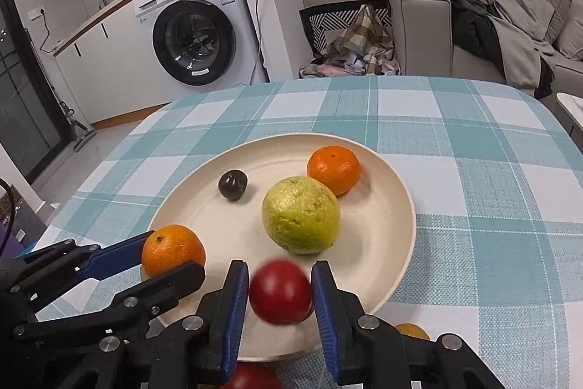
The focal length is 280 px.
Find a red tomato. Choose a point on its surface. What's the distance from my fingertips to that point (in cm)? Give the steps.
Where the fingertips would meet: at (280, 278), depth ~ 12.9 cm
Red tomato: at (281, 291), depth ~ 10.9 cm
Forward = object depth - fingertip depth = 10.9 - 12.9 = -2.0 cm
Right of the fingertips ~ 0.0 cm
Down from the fingertips ~ 0.0 cm
Distance = sqrt(forward**2 + right**2 + down**2) = sqrt((-2.0)**2 + 0.0**2 + 0.0**2) = 2.0 cm
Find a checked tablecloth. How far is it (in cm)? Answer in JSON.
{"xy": [494, 206], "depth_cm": 16.9}
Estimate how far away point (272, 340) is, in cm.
14.4
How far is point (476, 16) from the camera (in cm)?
60.9
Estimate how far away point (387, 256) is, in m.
0.159
